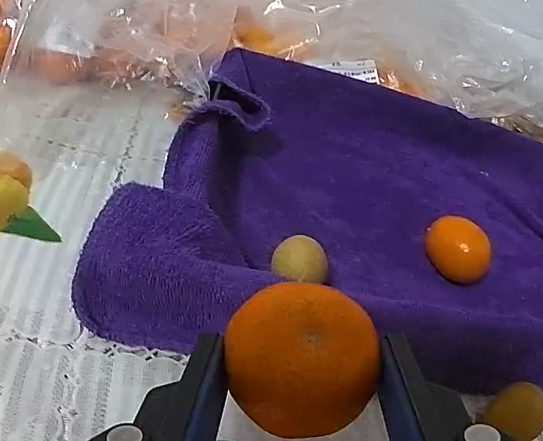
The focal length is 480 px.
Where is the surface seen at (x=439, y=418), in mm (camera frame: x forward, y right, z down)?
(77, 29, 35)

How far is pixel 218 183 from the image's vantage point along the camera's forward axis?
0.699 ft

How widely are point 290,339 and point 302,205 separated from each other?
15.3 cm

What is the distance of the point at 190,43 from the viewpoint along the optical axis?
11.23 inches

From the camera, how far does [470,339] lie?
0.558 ft

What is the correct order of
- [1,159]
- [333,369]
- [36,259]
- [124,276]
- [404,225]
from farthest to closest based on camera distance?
[404,225] → [1,159] → [36,259] → [124,276] → [333,369]

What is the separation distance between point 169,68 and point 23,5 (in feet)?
0.368

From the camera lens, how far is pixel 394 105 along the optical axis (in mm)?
326

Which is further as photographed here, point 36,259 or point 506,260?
point 506,260

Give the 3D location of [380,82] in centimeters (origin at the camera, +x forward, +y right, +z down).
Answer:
(34.1, 8.0, -10.2)

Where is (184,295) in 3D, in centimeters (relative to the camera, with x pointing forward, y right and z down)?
(15.5, -2.9, 2.4)

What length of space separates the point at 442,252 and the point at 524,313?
6.2cm

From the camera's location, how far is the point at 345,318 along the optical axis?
0.107 metres

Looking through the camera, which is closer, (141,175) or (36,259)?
(36,259)

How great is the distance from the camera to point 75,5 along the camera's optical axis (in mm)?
268

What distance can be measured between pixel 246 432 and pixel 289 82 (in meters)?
0.231

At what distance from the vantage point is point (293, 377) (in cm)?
9.9

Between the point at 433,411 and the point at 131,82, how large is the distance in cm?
26.6

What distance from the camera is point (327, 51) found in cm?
33.6

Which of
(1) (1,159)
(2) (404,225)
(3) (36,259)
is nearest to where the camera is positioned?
(3) (36,259)

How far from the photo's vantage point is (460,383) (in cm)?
18.1

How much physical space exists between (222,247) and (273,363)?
7.3cm
